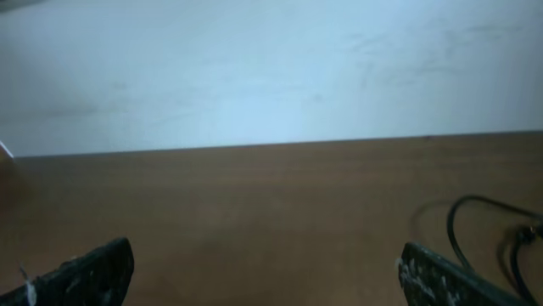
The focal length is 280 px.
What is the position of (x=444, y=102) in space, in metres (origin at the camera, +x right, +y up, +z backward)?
(0.325, 0.093, -0.507)

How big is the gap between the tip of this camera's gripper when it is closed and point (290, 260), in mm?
283

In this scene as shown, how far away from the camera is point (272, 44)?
1.698 feet

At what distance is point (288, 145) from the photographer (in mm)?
612

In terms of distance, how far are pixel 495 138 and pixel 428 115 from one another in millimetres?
121

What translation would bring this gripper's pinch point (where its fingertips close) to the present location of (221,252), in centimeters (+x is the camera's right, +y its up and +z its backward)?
(-6.6, -10.6, -29.3)

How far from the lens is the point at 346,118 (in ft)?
1.853

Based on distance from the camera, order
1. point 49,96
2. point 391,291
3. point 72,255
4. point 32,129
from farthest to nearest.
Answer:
point 32,129, point 49,96, point 72,255, point 391,291

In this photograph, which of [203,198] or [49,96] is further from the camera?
[49,96]

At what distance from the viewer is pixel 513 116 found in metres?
0.495

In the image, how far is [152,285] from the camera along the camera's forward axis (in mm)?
361

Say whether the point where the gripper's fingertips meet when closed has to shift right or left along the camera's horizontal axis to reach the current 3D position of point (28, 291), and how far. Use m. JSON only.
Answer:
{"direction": "left", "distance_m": 0.052}

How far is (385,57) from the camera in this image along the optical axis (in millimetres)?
487

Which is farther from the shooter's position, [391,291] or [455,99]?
[455,99]

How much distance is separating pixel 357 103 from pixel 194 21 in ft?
1.157

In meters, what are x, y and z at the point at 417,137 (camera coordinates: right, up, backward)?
(0.296, 0.031, -0.548)

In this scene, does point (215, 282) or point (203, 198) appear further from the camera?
point (203, 198)

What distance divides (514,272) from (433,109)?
31.2 centimetres

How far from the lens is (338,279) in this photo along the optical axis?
0.322m

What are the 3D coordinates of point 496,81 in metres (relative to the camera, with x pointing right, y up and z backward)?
(0.392, 0.123, -0.469)

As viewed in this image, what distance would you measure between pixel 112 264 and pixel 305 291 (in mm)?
281

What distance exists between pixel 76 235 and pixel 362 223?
478 millimetres

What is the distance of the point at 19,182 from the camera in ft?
2.288

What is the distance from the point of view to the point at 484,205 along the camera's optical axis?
0.376 meters

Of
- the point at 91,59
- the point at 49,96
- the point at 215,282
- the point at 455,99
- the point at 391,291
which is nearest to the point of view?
the point at 391,291

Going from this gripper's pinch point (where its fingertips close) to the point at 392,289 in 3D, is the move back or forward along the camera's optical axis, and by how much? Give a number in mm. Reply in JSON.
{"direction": "forward", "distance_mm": 206}

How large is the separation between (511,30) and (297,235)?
0.459m
